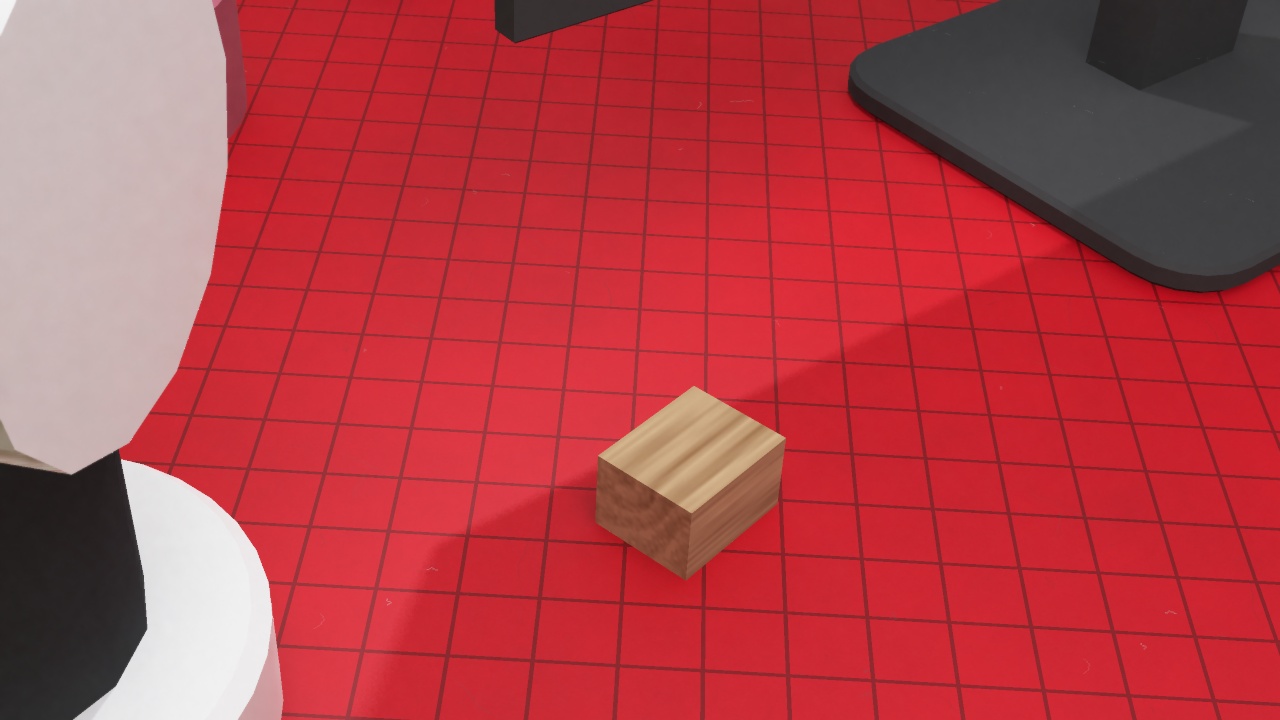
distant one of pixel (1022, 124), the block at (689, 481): pixel (1022, 124)
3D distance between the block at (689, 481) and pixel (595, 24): 285 mm
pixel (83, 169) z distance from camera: 256 mm
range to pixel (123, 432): 286 mm
